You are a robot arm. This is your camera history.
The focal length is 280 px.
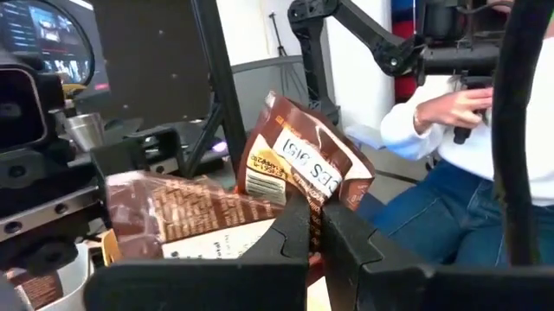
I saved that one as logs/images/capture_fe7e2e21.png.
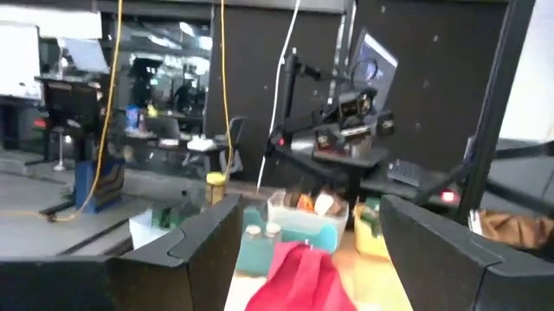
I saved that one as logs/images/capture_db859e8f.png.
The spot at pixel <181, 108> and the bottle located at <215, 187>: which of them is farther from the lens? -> The spot at pixel <181, 108>.
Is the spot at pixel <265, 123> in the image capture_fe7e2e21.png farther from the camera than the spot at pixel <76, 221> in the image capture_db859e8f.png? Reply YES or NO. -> NO.
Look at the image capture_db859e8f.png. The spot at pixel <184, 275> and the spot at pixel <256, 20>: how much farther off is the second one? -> 305.8 cm.
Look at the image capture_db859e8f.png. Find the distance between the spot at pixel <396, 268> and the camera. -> 9.3 cm.
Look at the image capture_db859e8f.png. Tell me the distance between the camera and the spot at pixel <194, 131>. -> 350.7 cm.
